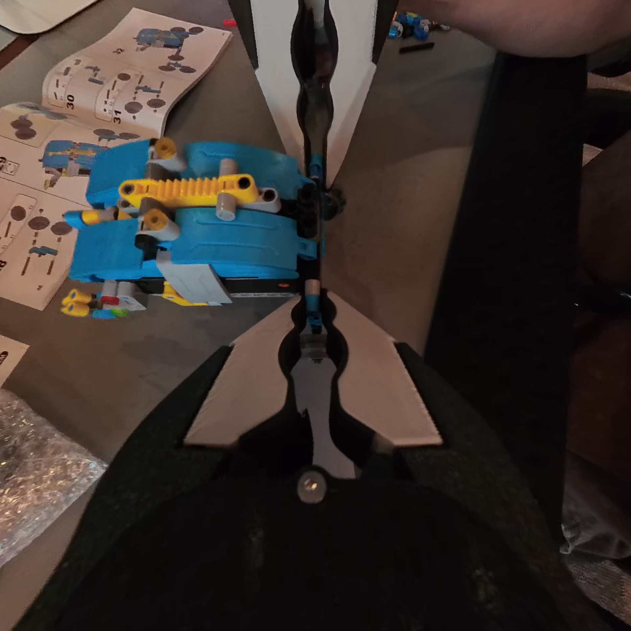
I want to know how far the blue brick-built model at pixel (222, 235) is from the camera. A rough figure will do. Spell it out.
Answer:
Eleven centimetres
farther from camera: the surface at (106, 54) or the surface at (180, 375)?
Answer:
The surface at (106, 54)
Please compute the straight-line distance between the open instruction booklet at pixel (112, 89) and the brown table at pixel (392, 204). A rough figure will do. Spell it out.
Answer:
Thirty centimetres
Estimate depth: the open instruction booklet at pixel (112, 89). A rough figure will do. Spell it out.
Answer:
Twenty-six centimetres
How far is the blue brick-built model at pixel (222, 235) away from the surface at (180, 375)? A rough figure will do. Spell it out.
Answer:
Thirteen centimetres
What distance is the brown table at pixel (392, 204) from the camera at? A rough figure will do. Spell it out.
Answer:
Twenty-five centimetres
